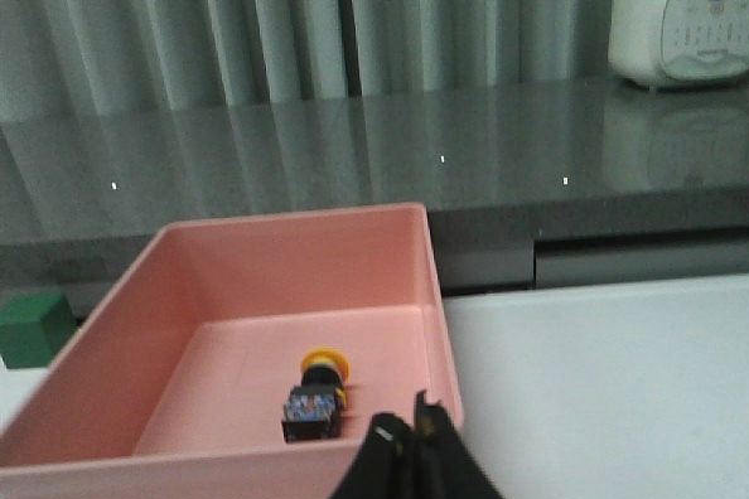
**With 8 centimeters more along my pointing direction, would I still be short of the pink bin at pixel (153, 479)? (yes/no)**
Yes.

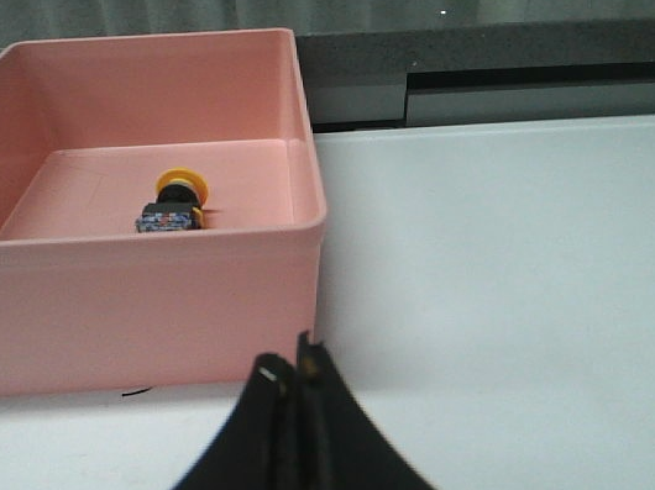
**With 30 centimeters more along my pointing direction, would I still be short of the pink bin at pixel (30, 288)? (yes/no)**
No.

